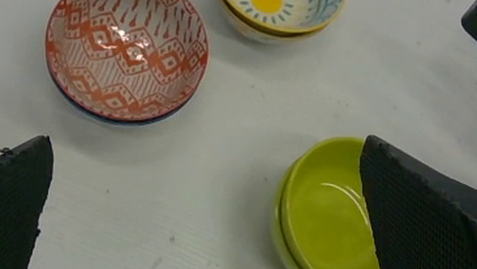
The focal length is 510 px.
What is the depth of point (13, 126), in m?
0.397
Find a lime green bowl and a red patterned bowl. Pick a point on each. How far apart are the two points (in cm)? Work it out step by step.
Lime green bowl: at (326, 225), depth ≈ 39.8 cm
Red patterned bowl: at (125, 35), depth ≈ 42.2 cm
Gap across the image ≈ 22.1 cm
Depth gap = 42.2 - 39.8 = 2.4 cm
Distance = sqrt(gap across the image^2 + depth gap^2) = sqrt(22.1^2 + 2.4^2) = 22.2 cm
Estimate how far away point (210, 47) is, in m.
0.476
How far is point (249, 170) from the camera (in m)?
0.435
